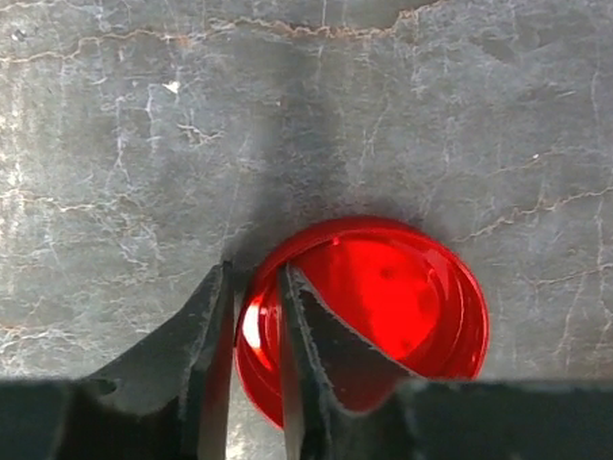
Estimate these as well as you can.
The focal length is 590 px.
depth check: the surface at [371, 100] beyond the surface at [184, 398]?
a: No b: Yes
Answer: b
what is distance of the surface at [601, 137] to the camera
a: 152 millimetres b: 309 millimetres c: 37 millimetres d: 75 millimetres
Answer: a
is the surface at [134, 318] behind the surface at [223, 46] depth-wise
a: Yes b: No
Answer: a
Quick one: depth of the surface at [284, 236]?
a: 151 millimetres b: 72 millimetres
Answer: a
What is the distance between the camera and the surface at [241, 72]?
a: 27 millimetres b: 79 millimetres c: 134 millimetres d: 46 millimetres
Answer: c
